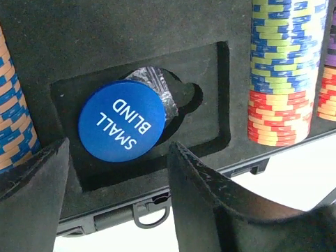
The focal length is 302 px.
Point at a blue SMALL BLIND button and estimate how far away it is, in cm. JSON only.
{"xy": [122, 120], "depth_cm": 16.1}
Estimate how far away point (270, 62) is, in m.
0.151
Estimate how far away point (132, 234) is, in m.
0.265
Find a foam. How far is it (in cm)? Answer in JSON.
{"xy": [113, 24], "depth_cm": 13.2}
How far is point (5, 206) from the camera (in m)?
0.073
